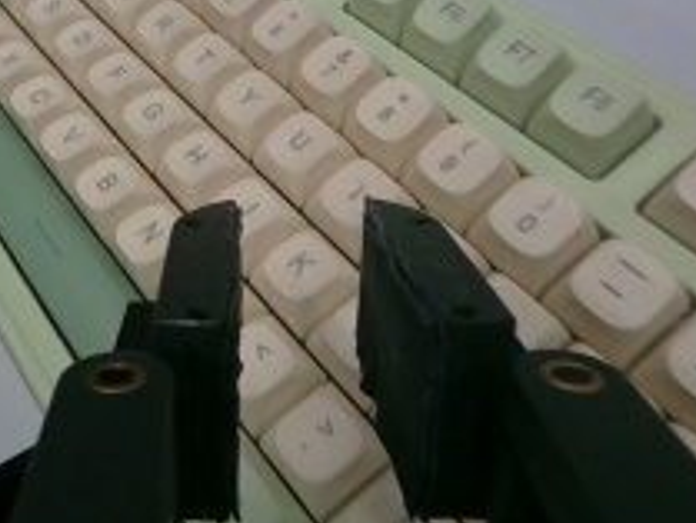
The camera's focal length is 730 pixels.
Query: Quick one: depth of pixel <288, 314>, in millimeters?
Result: 142 mm
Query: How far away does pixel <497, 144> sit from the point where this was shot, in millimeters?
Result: 148 mm
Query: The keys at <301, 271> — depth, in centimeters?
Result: 14.3 cm
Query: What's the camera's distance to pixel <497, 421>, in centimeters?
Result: 7.7 cm
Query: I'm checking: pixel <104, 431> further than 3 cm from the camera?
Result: yes
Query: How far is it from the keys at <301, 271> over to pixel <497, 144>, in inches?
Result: 1.8 in
